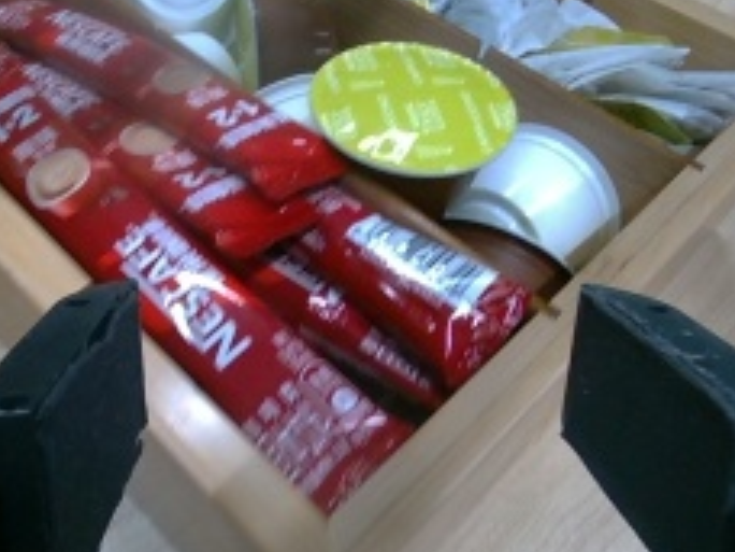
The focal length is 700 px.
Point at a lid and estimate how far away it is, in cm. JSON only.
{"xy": [414, 108], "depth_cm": 17.3}
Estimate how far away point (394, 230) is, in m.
0.160
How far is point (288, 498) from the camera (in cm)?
12.1
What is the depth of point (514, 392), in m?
0.137
